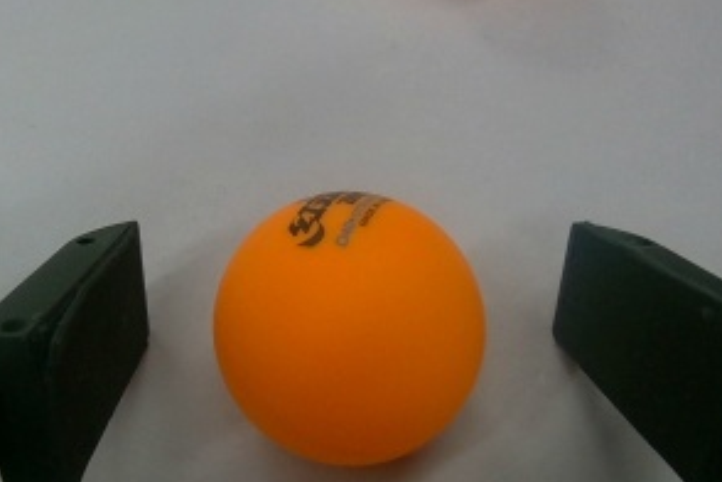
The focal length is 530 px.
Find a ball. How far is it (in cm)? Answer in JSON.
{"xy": [349, 328], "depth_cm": 6.4}
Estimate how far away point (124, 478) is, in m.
0.090
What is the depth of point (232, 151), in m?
0.121
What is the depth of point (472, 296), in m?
0.073
